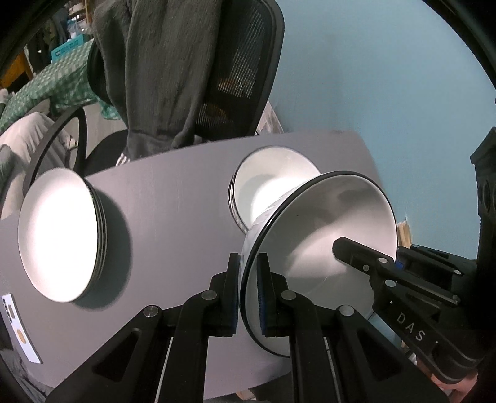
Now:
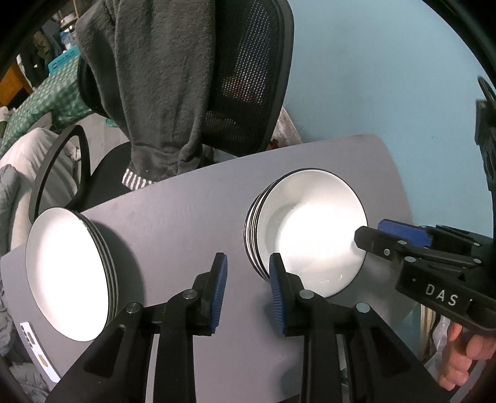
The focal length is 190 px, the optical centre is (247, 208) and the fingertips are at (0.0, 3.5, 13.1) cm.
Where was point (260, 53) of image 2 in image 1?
[252, 55]
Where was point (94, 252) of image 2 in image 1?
[92, 214]
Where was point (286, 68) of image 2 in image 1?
[273, 68]
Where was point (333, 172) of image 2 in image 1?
[313, 162]
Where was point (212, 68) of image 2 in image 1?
[212, 62]
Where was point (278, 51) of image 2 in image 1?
[269, 52]
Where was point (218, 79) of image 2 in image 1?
[215, 74]
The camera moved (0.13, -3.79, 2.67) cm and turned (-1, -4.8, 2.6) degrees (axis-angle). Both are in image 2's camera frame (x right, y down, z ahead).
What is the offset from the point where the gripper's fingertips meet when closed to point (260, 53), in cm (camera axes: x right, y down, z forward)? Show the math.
In image 1: (252, 55)
Lens distortion: too large to triangulate
Estimated depth ~ 17.6 cm
Right of the camera ~ 1.6 cm
Down from the camera ~ -19.2 cm
Offset = (right, down, depth) - fingertips = (1.6, -19.2, 17.6) - (0.0, 3.5, 13.1) = (1.6, -22.7, 4.5) cm
Is that point where the fingertips would close? no
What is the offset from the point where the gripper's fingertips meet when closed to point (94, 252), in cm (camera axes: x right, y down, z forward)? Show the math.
In image 1: (92, 214)
Lens distortion: too large to triangulate
Estimated depth ~ 14.1 cm
Right of the camera ~ -15.3 cm
Down from the camera ~ 4.3 cm
Offset = (right, down, depth) - fingertips = (-15.3, 4.3, 14.1) - (0.0, 3.5, 13.1) = (-15.3, 0.8, 1.0) cm
Is that point where the fingertips would close? no
